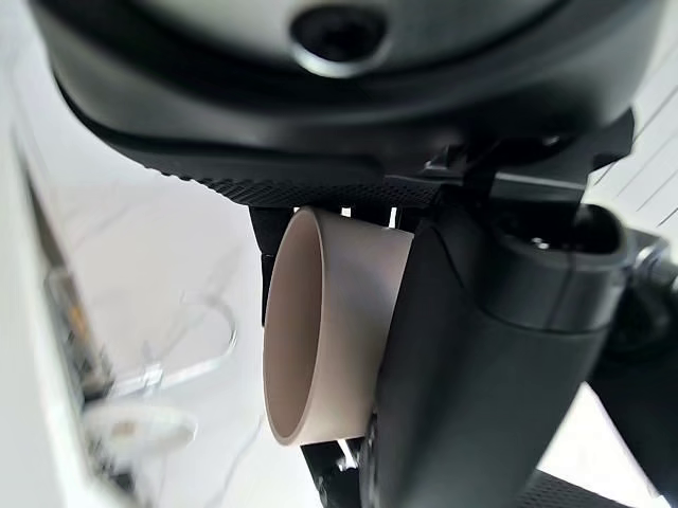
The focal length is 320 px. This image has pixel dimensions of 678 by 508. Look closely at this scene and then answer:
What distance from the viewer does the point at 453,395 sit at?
0.069 m

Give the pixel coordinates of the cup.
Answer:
(318, 328)

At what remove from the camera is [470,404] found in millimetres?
69

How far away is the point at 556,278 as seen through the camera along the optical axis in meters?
0.055

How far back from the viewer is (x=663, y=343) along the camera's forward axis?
0.317 ft

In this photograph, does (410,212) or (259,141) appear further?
(410,212)

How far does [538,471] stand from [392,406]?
44 millimetres

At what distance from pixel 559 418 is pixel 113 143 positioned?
0.349ft

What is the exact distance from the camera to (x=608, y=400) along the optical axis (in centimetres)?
9.3

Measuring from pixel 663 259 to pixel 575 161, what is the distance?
0.308 feet

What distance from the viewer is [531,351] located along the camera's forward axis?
0.205 feet

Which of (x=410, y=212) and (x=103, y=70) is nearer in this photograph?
(x=103, y=70)

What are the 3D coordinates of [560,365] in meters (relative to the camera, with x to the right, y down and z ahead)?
(0.040, 0.019, 0.063)

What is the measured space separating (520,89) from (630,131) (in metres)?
0.031

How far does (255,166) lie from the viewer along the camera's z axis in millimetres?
66

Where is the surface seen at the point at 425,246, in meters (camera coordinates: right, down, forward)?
(0.015, -0.005, 0.070)

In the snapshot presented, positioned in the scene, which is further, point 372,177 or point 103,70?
point 372,177

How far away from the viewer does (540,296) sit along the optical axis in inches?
2.25
